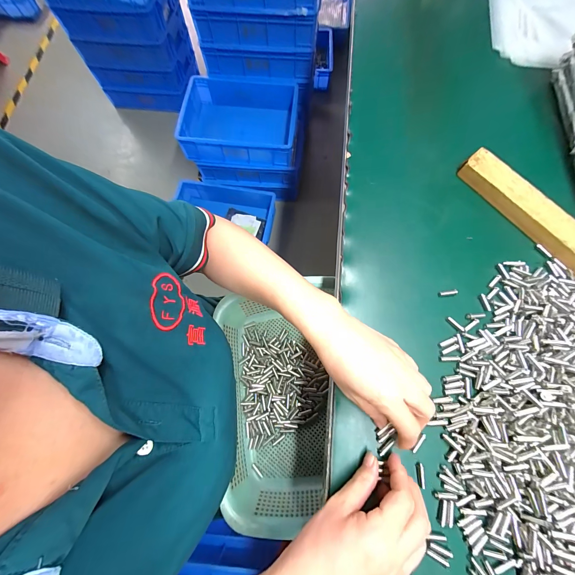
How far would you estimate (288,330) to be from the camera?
45.7cm

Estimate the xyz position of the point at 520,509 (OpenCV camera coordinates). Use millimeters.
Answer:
(219, 208, 261)

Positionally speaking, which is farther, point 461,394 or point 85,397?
point 461,394

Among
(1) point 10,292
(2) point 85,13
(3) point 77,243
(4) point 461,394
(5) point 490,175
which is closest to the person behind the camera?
(1) point 10,292

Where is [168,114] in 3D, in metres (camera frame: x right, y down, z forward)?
(-0.605, -0.879, 1.409)

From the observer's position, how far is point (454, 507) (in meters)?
0.264

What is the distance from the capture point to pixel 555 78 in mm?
438

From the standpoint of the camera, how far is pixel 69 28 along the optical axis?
3.510 feet

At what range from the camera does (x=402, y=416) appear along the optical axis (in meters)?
0.237

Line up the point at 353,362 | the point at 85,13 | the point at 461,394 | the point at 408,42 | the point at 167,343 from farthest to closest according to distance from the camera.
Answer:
the point at 85,13 > the point at 408,42 > the point at 461,394 > the point at 353,362 > the point at 167,343

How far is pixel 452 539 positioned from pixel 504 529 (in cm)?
4.9

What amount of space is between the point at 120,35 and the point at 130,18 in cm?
9.7

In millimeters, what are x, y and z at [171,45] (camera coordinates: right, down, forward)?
(-490, -1018, 1167)

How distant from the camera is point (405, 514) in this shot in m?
0.222

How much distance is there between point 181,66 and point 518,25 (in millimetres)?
1325

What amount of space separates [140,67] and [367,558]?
1.664m

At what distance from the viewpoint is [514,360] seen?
0.301m

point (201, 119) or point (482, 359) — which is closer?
point (482, 359)

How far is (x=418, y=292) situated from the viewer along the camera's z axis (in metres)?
0.336

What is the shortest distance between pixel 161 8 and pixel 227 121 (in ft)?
1.559

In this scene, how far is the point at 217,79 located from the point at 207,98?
80 mm

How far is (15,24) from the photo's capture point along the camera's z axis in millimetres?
1537

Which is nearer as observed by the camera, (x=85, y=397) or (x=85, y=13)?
(x=85, y=397)
